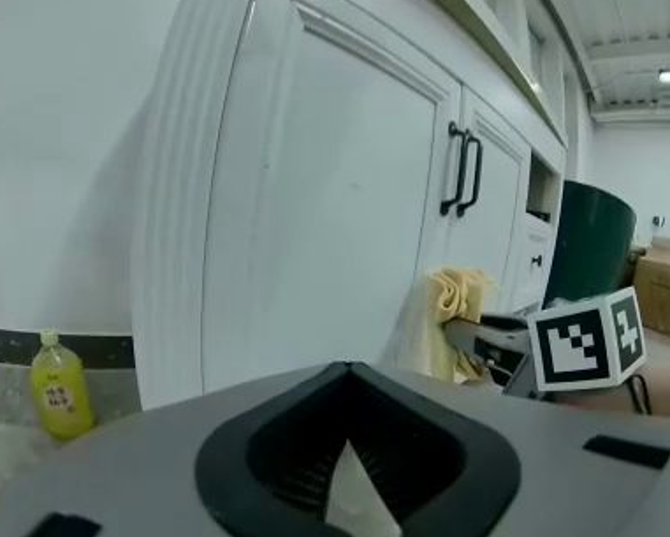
What's the z-distance of pixel (440,113) from the camera? No need to be exact.

28 cm

At what distance from the camera does pixel (486,345) appear? No need to be exact.

24 cm

Determine whether pixel (385,111) or the cloth at (452,303) is closer to the camera.

pixel (385,111)

For this image, determine the depth of pixel (220,69). No need to be exact.

15 cm

What's the distance from my viewpoint to pixel (282,412)? No need to be exact.

8 cm

If I drew a straight line from the cloth at (452,303) to pixel (531,62), how long would it be? No need to be exact.

308 cm

what depth is pixel (210,368) at
No need to be exact.

21 cm

